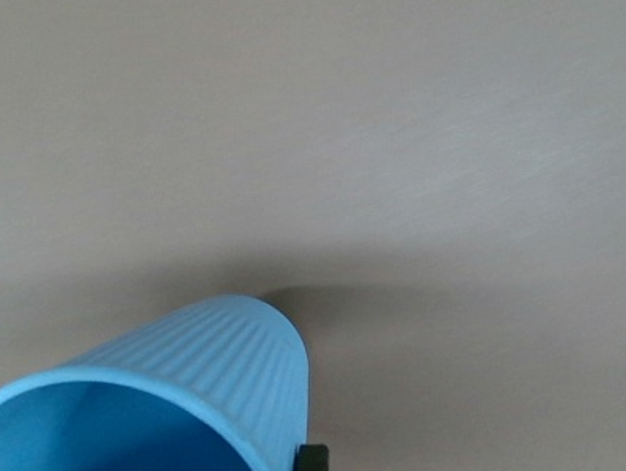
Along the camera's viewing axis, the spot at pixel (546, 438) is 0.237 m out.
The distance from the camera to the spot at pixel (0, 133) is 0.252 m.
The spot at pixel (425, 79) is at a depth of 0.236 m.
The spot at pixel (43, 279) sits 0.254 m from the camera.
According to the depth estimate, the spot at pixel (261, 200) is 0.243 m from the camera.
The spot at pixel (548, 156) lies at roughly 0.233 m from the camera.
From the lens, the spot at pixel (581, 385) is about 0.235 m away.
